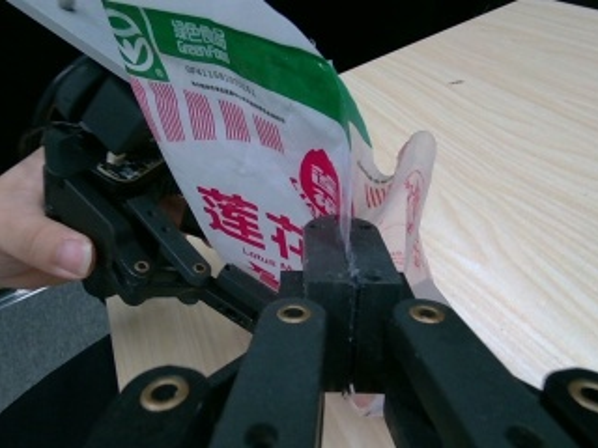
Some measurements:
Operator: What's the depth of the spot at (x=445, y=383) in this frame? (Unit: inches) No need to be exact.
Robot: 2 in.
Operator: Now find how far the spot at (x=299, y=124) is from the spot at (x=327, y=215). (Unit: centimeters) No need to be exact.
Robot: The distance is about 3 cm.
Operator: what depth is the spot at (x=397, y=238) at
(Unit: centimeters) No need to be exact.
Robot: 14 cm or so.
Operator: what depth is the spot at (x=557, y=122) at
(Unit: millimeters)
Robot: The depth is 340 mm.
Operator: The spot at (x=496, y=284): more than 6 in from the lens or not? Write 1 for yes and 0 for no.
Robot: 1
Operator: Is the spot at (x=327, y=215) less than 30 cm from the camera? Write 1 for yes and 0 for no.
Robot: 1
